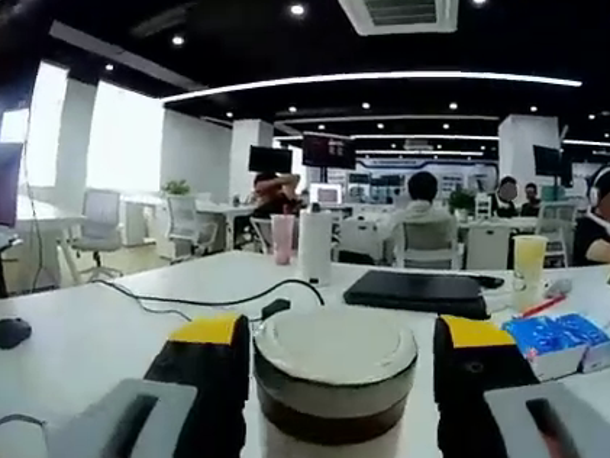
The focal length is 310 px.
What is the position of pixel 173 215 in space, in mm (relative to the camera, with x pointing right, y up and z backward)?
(-1560, 115, -3378)

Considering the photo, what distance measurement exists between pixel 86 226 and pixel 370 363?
3363mm

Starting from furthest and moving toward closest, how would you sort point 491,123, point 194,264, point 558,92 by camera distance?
point 491,123, point 558,92, point 194,264

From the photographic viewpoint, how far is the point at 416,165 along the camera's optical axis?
17.267 ft

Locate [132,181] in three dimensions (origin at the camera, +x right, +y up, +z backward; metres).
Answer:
(-3.081, 0.705, -4.763)

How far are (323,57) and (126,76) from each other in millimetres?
3410

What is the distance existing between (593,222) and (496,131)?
4.747 m

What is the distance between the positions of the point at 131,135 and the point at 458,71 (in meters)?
5.296

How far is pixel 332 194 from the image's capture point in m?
3.216

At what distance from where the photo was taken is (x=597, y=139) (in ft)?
11.571

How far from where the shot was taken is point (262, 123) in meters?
6.234

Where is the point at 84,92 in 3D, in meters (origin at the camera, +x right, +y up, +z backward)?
(-3.610, 1.941, -3.564)

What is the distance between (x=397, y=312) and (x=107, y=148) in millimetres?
5204

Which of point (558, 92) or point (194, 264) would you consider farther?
point (558, 92)

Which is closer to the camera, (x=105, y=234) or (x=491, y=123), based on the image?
(x=105, y=234)

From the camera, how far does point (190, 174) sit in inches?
232.39

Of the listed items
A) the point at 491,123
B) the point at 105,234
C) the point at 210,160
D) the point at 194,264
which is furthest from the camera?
the point at 210,160

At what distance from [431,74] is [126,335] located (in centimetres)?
396.6

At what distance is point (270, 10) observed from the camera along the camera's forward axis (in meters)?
2.558

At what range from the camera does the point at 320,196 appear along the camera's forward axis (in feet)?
10.548

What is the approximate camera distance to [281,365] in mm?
87

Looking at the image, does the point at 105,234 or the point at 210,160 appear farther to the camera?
the point at 210,160

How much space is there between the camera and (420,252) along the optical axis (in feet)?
7.087
